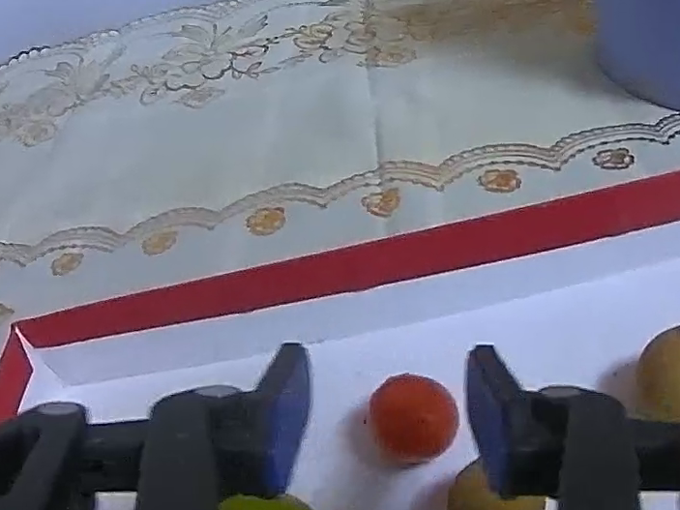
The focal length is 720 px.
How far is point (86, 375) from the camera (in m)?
0.252
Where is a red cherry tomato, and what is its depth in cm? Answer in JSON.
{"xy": [411, 412], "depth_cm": 19.9}
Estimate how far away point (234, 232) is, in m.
0.322
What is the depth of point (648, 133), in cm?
32.7
